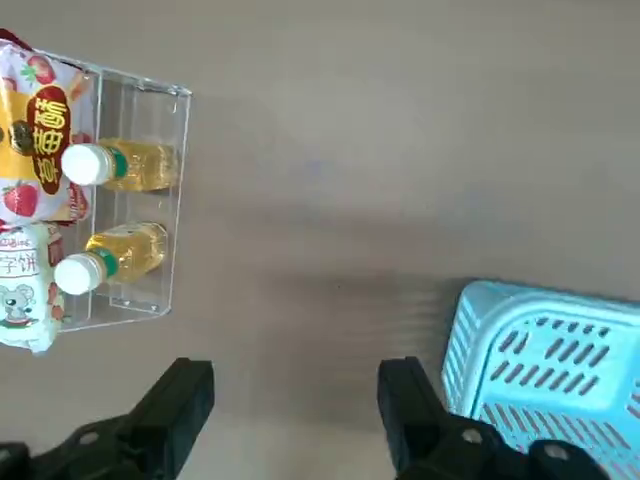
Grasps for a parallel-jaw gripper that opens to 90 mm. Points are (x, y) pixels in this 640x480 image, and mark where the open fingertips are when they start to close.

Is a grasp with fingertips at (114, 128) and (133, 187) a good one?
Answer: No

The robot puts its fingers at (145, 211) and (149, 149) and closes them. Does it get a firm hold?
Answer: No

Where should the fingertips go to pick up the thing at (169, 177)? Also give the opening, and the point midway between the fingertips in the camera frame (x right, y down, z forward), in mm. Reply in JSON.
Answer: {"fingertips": [[93, 135], [115, 193]], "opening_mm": 62, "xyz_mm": [-226, -82, 398]}

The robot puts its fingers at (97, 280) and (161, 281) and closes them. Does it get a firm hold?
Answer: No

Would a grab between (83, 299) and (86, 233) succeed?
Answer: Yes

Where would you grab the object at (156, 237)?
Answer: [[82, 230], [97, 304]]

